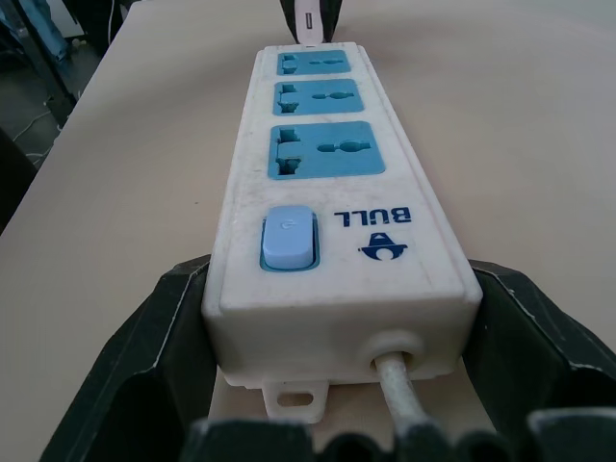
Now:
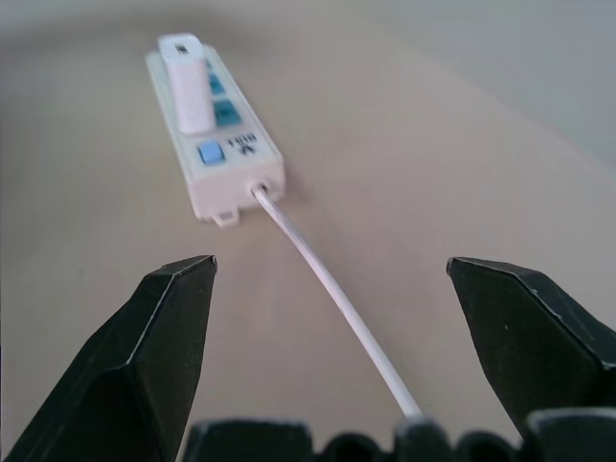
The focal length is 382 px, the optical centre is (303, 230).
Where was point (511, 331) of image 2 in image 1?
on the gripper
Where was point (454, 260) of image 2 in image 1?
on the gripper
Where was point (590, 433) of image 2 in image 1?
on the gripper
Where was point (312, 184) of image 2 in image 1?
hidden
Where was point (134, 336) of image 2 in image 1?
on the gripper
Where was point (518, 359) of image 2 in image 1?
on the gripper
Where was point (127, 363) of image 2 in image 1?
on the gripper
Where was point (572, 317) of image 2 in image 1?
on the gripper
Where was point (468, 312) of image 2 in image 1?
on the gripper
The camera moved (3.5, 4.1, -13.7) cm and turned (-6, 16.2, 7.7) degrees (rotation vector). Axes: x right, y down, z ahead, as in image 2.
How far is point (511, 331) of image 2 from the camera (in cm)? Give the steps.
In image 1: it moves with the camera, so can't triangulate
Depth ≈ 7.7 cm
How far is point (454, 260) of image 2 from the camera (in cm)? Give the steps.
In image 1: it moves with the camera, so can't triangulate
Depth ≈ 10.4 cm
